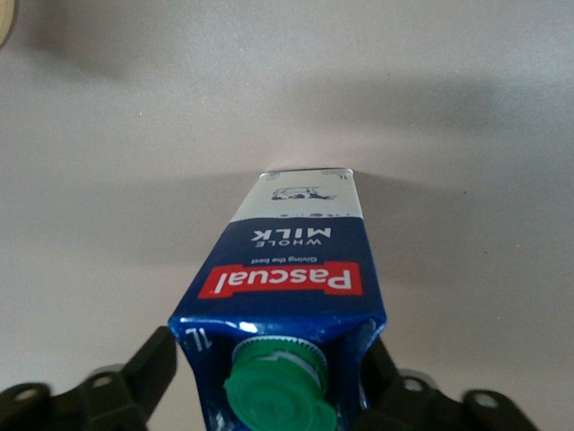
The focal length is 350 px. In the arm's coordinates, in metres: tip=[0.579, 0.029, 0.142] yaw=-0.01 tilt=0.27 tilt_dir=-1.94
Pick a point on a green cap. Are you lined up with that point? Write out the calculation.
Green cap: at (275, 385)
Where the gripper would land: (293, 234)
Gap right in the image ≈ 0.013 m (measured in the arm's xy plane; from this camera angle, the point appears left of the landing spot)
Gap up in the image ≈ 0.034 m (measured in the arm's xy plane; from this camera angle, the point appears below the landing spot)
Image right, in the arm's axes = (cos(yaw), sin(yaw)) = (cos(-0.01), sin(-0.01)) = (1.000, -0.010)
Image up, in the arm's axes = (-sin(yaw), cos(yaw)) = (0.010, 1.000)
Move = gap right * image right + gap up * image up = 0.013 * (1.000, -0.010) + 0.034 * (0.010, 1.000) = (0.013, 0.034) m
New position = tip + move = (0.579, 0.029) + (0.013, 0.034) = (0.592, 0.063) m
Distance to move = sqrt(0.013^2 + 0.034^2) = 0.036 m
Lined up (within 0.02 m)? 0.036 >= 0.02, so no
